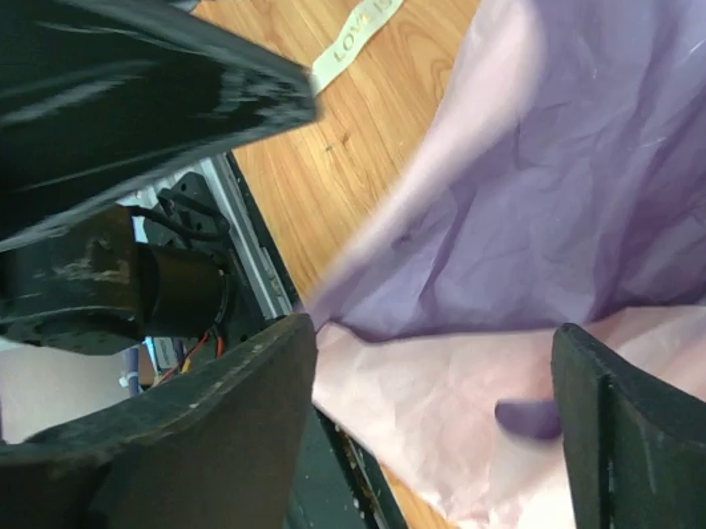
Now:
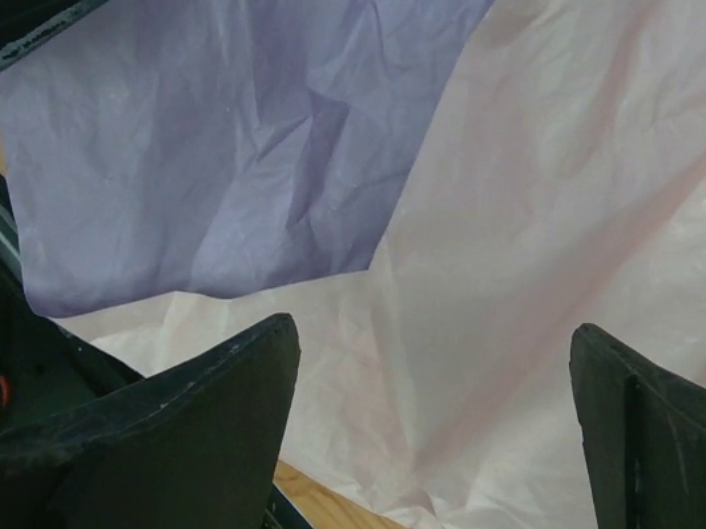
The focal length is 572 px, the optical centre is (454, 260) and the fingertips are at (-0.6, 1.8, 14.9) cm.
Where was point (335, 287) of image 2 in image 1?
[452, 343]
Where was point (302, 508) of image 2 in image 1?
[400, 500]
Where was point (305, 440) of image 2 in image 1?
[404, 455]
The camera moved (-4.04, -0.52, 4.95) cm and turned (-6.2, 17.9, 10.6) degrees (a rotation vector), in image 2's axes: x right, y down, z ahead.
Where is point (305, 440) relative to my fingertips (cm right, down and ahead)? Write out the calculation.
Match in image 1: (404, 455)
Lens distortion: small
Without the rotation = (404, 455) rotated by (6.2, -17.9, -10.6) degrees = (252, 422)
Disparity in x = 252 - 305 = -53 px
Pixels from centre = 252 - 454 = -202 px
Depth = (focal length * move right - pixels from centre * move ahead) / disparity = (572 * (-4.04) - (-202) * 4.95) / (-53) = (-2310.88 - (-999.9)) / (-53) = -1310.98 / (-53) = 24.7 cm
Right of the camera = (x - centre x) * depth / focal length = (305 - 454) * 24.7 / 572 = -6.4 cm
Down from the camera = (y - centre y) * depth / focal length = (440 - 260) * 24.7 / 572 = 7.8 cm
From the fingertips = (right, down, depth) - fingertips = (-6.4, 7.8, 24.7) - (-0.6, 1.8, 14.9) = (-5.8, 6.0, 9.8) cm
If I closed now, would that point be between the fingertips? no
